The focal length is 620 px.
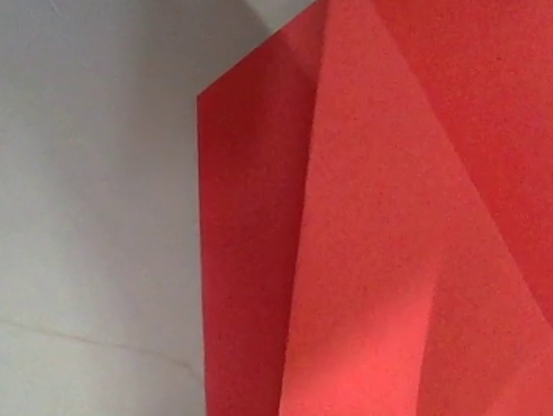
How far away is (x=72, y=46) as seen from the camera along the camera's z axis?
13.7 cm

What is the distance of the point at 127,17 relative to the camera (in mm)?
142

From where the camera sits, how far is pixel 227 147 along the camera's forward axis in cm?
13.0

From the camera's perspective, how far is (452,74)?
0.104 metres

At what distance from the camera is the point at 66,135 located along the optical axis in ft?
0.422

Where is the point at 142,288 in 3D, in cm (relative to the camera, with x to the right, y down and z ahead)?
(-2.6, 1.6, 12.0)

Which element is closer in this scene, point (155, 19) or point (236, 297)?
point (236, 297)

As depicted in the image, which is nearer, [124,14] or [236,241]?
[236,241]

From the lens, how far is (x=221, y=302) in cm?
11.8

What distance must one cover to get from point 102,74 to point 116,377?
6.4cm

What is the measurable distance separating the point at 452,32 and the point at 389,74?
1.3 cm

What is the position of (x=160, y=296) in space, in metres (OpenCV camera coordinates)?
(-0.022, 0.017, 0.119)

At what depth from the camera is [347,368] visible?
3.82 inches

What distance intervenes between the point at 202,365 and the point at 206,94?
5.9cm

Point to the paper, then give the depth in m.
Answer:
(470,139), 0.108 m

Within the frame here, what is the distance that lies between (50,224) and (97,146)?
0.062ft

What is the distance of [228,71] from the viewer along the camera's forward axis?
0.141 metres
